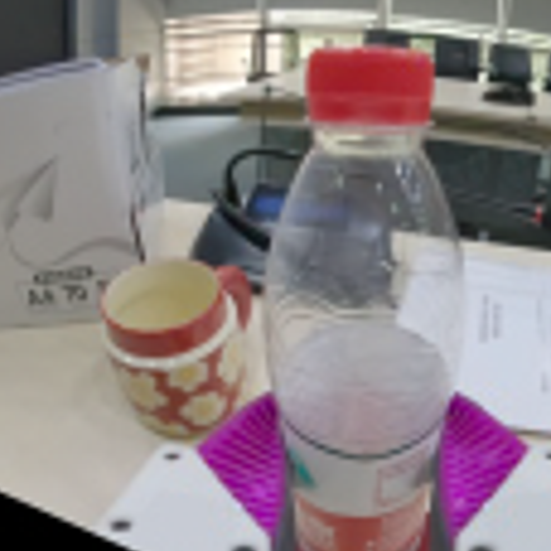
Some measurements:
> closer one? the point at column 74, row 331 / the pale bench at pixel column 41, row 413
pale bench at pixel column 41, row 413
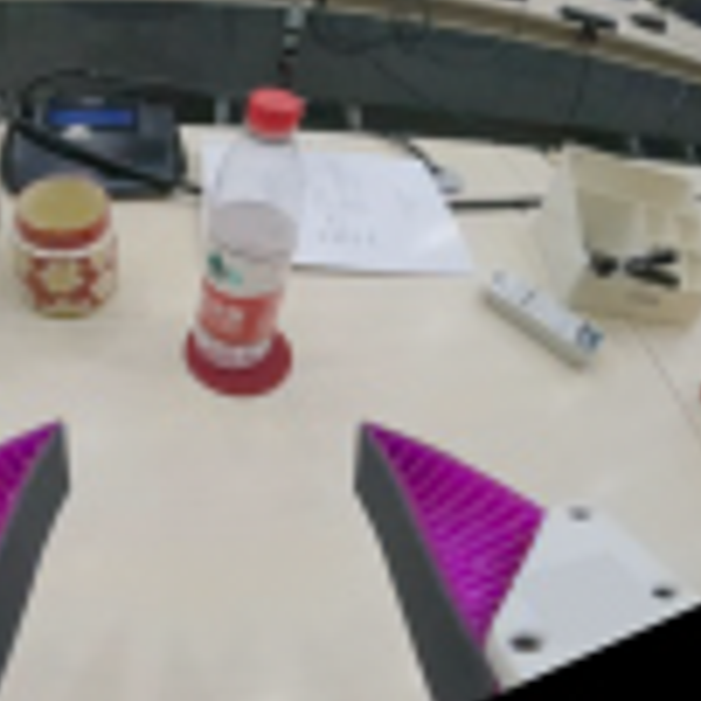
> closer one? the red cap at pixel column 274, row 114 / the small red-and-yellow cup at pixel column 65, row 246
red cap
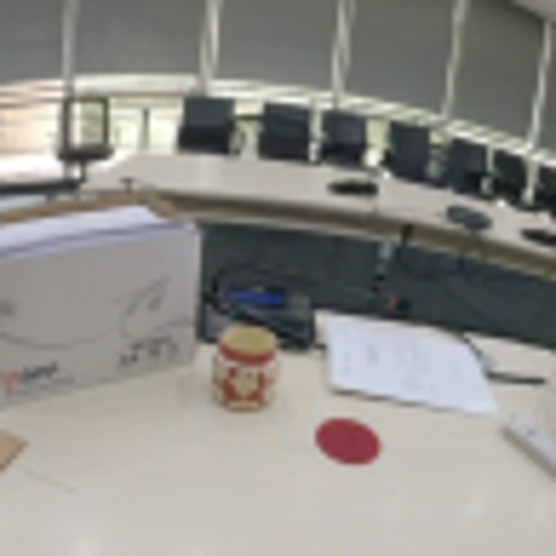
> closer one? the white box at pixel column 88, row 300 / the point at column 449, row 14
white box at pixel column 88, row 300
